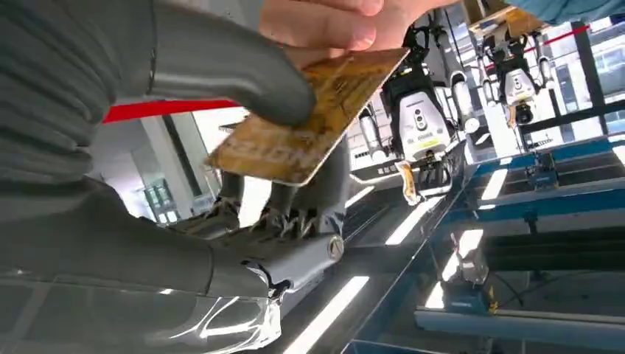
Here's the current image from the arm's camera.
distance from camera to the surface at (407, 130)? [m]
1.877 m
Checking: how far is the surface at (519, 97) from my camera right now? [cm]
344.7 cm
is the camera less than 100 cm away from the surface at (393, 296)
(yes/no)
no
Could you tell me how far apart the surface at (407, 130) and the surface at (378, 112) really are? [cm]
24.9 cm
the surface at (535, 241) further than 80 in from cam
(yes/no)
yes
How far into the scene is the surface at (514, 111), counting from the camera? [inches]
139.3 in
